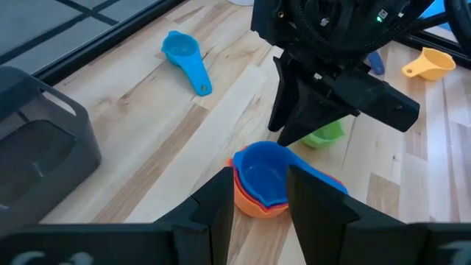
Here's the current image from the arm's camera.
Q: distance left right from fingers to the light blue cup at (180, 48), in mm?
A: 115 millimeters to the left
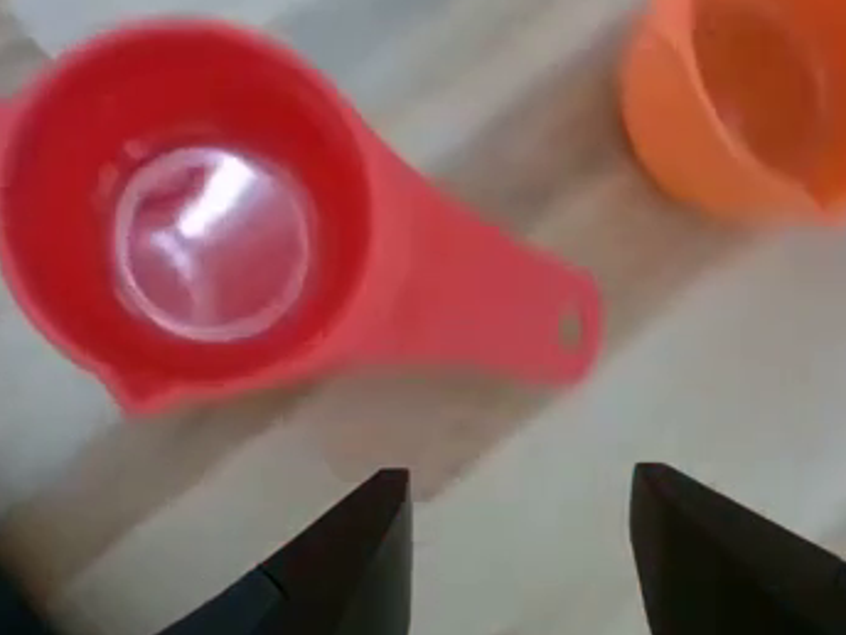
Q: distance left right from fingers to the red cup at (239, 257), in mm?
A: 62 millimeters to the left
